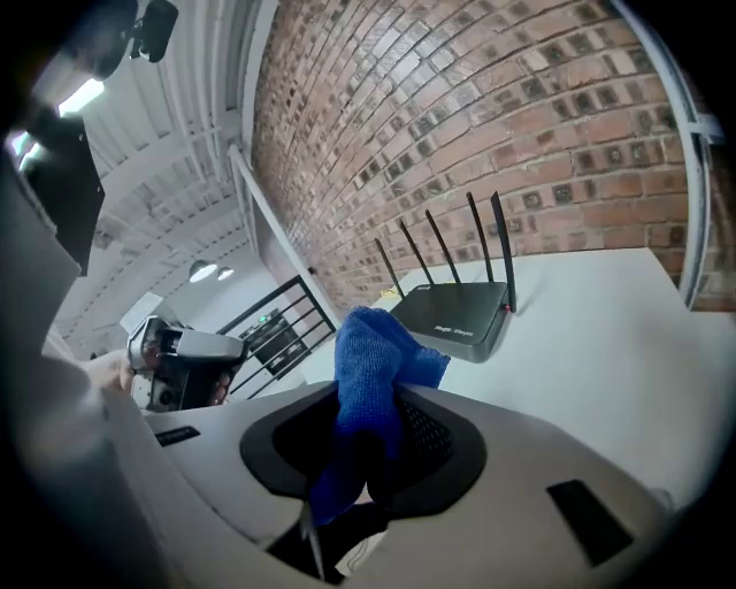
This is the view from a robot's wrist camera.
viewer distance to point (327, 159) = 0.745 m
viewer distance to point (378, 431) = 0.074 m
viewer distance to the blue cloth at (368, 345) = 0.101 m
viewer distance to point (462, 305) = 0.316 m
viewer distance to point (489, 223) = 0.435 m
viewer distance to point (431, 283) = 0.474 m
spatial distance the blue cloth at (368, 345) to point (489, 223) = 0.549 m
point (317, 377) camera depth = 0.430 m
